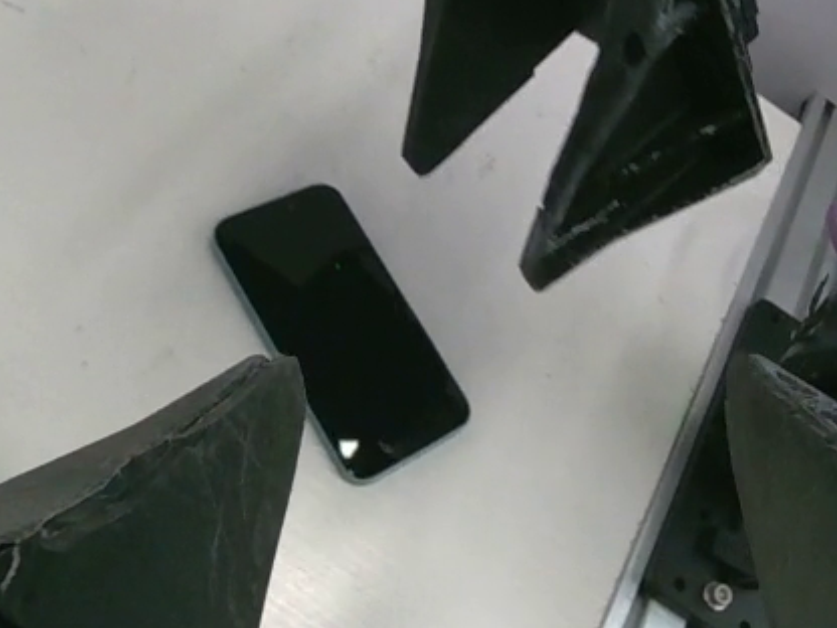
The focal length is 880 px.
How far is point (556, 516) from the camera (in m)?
0.43
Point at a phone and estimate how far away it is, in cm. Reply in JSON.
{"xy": [308, 272], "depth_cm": 43.1}
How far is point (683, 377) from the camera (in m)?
0.49
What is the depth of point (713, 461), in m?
0.47
